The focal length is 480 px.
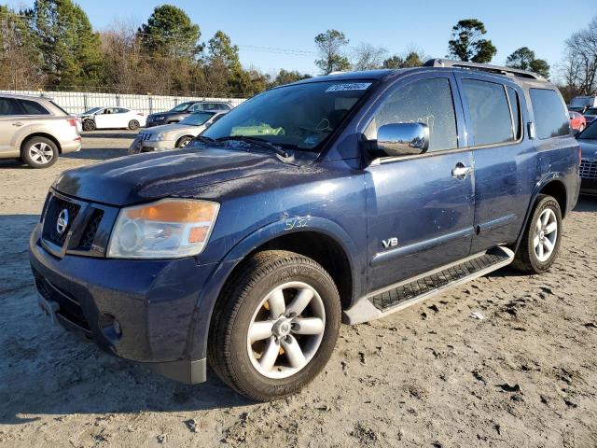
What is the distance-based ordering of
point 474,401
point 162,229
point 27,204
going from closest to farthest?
point 162,229 → point 474,401 → point 27,204

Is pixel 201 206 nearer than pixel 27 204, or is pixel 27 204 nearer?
pixel 201 206

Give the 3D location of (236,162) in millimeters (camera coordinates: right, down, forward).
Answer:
(-339, -334, 2627)

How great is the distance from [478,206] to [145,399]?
2564 millimetres

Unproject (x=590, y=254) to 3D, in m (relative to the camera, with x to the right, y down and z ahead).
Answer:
(3.18, 0.33, 5.23)

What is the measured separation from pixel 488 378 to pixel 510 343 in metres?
0.55

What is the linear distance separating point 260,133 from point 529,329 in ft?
7.64

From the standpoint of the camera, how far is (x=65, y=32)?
5212 centimetres

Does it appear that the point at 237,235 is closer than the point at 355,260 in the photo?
Yes

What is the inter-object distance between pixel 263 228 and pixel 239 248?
16 centimetres

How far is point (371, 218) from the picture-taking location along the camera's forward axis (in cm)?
279

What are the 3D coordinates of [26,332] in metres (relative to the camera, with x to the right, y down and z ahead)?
(-1.80, 0.72, 3.19)

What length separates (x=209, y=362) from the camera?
7.80ft

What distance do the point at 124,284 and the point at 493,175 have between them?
2.79m

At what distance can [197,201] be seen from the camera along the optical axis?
2.21m

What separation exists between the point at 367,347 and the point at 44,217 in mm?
2115

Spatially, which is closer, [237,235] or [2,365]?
[237,235]

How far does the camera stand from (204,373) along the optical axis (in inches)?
89.6

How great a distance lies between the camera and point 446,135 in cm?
338

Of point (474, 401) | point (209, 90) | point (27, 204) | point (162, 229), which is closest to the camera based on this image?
point (162, 229)

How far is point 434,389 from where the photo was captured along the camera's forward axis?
8.69 ft

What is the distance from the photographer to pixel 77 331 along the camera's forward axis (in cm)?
234

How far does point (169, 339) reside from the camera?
2.15m
